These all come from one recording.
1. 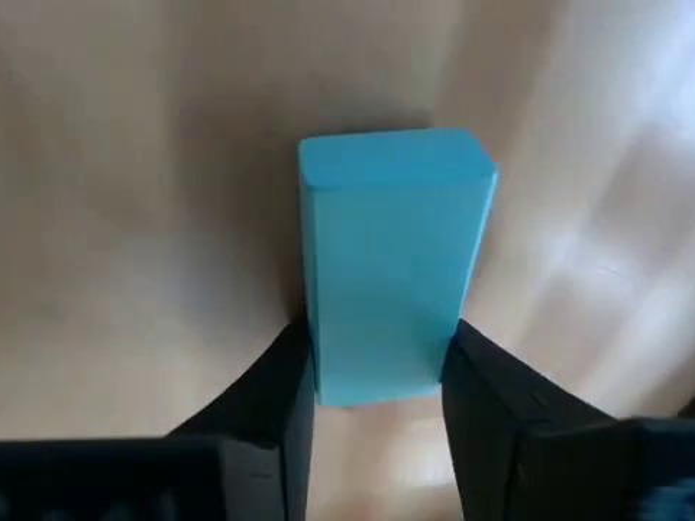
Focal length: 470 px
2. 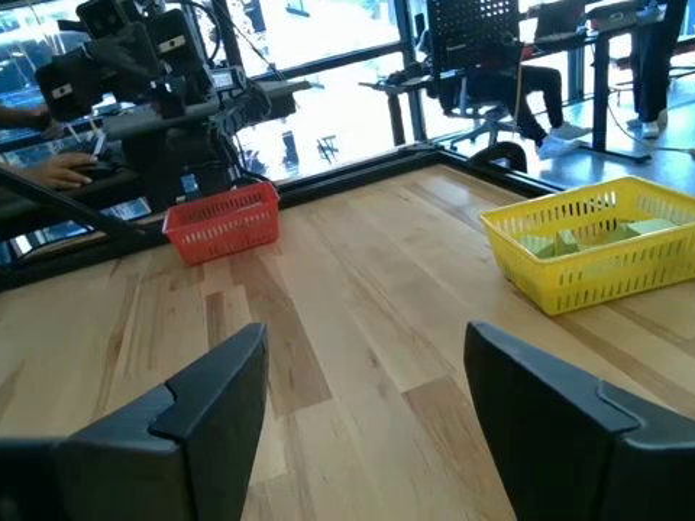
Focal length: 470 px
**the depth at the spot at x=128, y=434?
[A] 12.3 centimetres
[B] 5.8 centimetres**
B

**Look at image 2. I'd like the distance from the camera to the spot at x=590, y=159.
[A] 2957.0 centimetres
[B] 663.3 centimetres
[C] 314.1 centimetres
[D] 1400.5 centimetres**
C

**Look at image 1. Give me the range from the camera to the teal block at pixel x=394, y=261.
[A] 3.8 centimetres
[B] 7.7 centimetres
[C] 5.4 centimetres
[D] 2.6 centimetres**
B

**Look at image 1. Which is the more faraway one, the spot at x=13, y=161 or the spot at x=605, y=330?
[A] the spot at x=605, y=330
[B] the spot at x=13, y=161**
A

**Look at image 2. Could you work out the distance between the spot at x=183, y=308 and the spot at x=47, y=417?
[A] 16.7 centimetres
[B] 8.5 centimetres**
A

